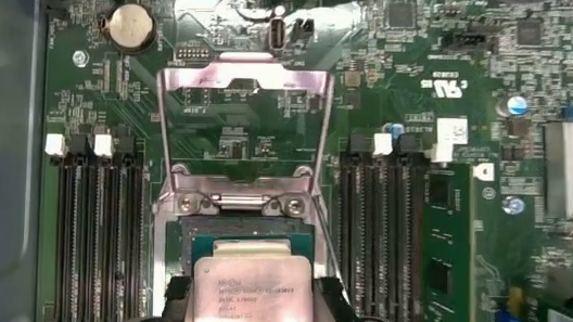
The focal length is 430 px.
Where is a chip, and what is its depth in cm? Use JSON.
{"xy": [400, 11], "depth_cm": 19.6}
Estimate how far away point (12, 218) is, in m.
0.175
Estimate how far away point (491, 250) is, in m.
0.188
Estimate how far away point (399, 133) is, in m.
0.176
